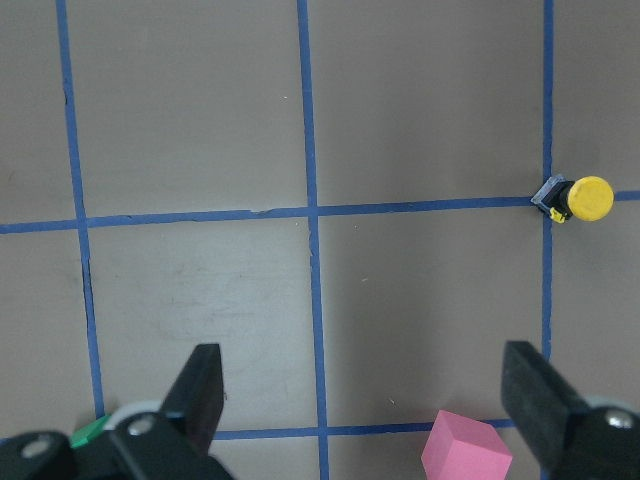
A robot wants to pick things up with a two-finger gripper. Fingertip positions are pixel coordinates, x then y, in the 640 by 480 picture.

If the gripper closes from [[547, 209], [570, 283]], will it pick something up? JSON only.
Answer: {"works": false, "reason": "finger_hits_object"}

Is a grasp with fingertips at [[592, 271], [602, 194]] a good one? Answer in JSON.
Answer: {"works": false, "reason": "finger_hits_object"}

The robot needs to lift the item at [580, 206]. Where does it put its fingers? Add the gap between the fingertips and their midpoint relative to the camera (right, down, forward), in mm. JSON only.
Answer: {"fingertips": [[571, 229], [576, 165]], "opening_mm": 59, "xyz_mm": [226, -37, 428]}

